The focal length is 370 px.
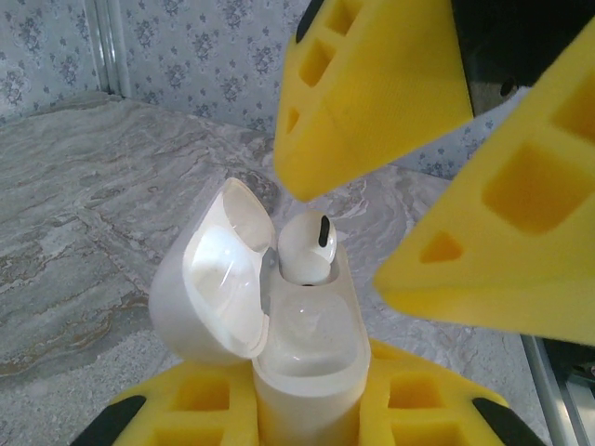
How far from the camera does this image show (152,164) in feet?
1.641

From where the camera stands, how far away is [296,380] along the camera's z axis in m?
0.059

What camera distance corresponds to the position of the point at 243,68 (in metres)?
0.625

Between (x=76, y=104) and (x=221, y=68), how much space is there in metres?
0.250

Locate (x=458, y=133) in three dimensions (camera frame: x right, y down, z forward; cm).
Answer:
(26.3, -14.5, 58.4)

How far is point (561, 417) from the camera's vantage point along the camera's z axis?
0.984ft

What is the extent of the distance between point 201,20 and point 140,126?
8.02 inches

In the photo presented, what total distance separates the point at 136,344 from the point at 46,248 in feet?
0.494

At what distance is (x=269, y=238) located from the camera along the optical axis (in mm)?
85

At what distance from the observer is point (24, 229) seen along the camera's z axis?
1.207 ft

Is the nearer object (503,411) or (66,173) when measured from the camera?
(503,411)

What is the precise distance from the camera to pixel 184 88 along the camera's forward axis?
2.225 feet

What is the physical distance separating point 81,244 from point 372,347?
1.212ft

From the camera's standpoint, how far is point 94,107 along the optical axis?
0.605 m

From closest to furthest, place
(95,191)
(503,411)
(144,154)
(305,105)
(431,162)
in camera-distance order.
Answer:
(503,411) → (305,105) → (95,191) → (144,154) → (431,162)

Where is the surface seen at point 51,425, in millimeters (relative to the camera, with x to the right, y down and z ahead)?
(-160, 132, 237)

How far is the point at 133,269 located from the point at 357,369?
334 mm

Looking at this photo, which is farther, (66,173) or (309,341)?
(66,173)

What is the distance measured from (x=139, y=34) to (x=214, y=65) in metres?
0.147

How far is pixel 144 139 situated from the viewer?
21.72 inches

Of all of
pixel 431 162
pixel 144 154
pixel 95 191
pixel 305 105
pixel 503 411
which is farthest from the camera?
pixel 431 162

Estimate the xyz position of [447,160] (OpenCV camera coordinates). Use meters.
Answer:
(0.256, -0.106, 0.612)

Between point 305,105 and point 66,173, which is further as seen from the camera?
point 66,173
